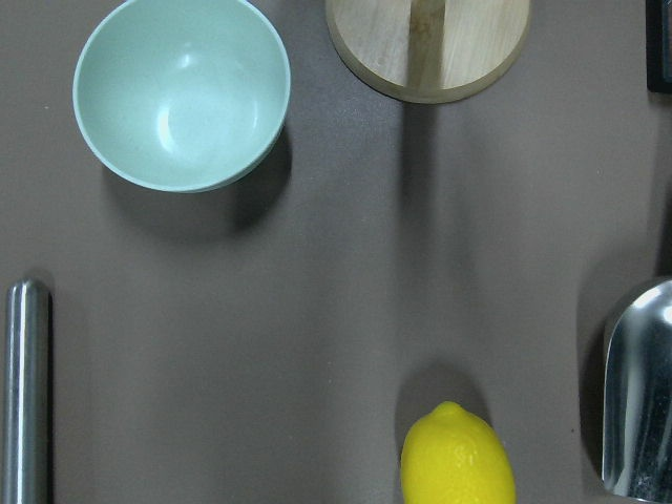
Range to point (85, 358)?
Estimated at 0.331 metres.

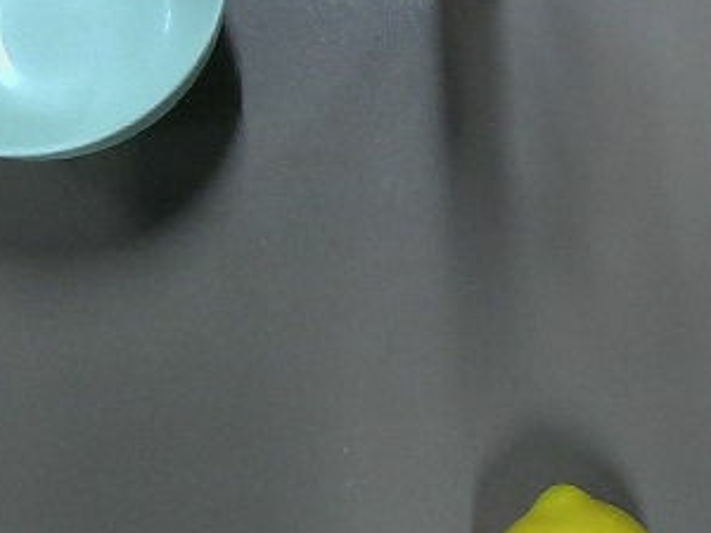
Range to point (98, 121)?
Estimated at 0.413 metres.

